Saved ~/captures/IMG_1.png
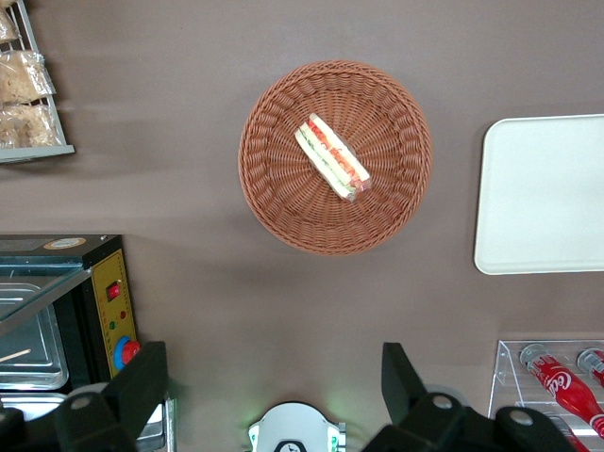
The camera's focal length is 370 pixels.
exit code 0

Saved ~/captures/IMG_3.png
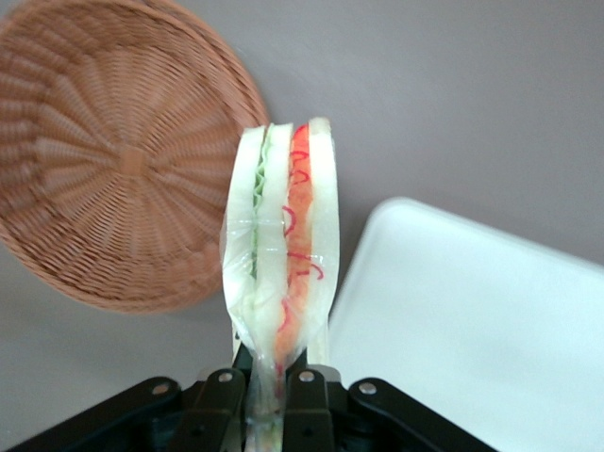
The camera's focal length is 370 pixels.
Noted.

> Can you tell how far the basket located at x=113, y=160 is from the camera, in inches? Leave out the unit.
14.6
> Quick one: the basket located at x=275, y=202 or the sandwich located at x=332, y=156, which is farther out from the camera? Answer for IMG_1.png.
basket
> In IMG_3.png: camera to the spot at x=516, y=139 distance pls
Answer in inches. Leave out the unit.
13.9
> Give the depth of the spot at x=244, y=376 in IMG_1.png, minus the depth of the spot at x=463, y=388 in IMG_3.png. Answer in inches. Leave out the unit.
12.5
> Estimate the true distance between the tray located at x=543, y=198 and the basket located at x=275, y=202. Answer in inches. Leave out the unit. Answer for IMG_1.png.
17.7
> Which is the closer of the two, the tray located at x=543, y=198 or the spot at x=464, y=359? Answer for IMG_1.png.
tray located at x=543, y=198
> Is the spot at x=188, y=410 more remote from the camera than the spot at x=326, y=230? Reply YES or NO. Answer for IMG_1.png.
YES.
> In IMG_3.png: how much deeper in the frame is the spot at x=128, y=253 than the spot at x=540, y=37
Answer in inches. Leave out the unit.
2.4
